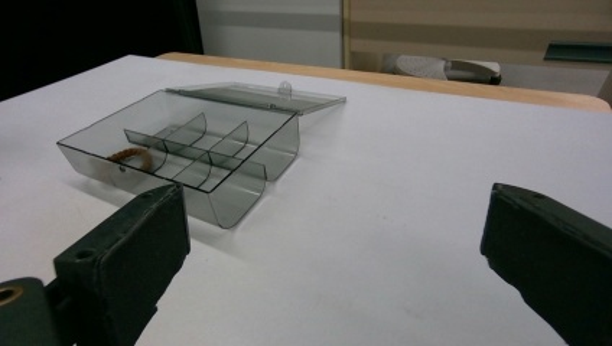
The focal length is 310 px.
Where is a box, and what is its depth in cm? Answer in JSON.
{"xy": [188, 154], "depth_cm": 29.7}
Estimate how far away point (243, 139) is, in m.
0.328
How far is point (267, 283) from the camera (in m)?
0.199
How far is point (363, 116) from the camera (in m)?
0.361
